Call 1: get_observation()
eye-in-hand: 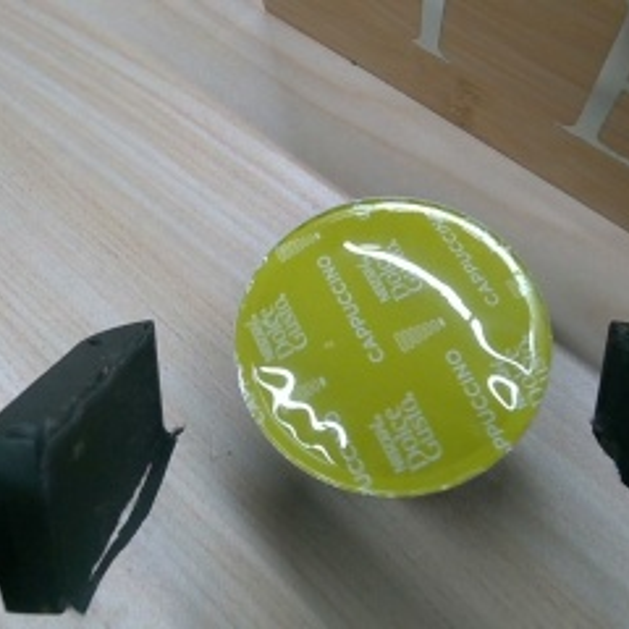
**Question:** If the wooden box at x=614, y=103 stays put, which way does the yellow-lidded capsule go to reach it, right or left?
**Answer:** right

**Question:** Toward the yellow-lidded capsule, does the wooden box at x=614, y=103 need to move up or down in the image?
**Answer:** down

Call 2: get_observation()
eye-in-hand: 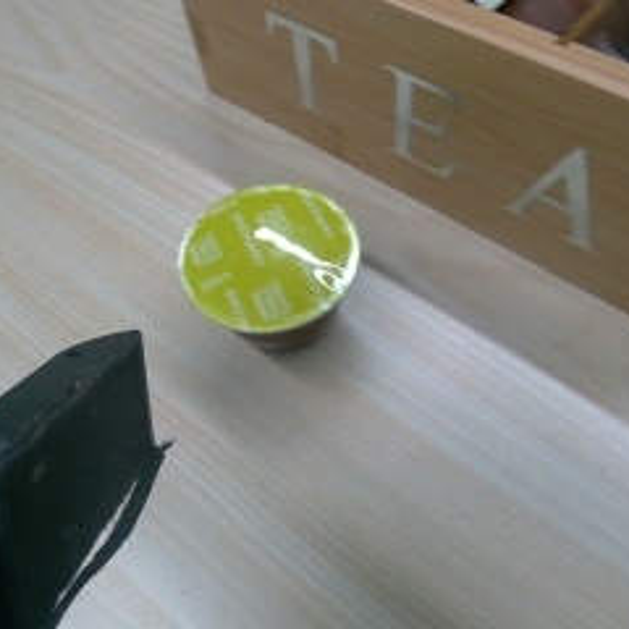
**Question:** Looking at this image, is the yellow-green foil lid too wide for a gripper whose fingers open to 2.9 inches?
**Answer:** No.

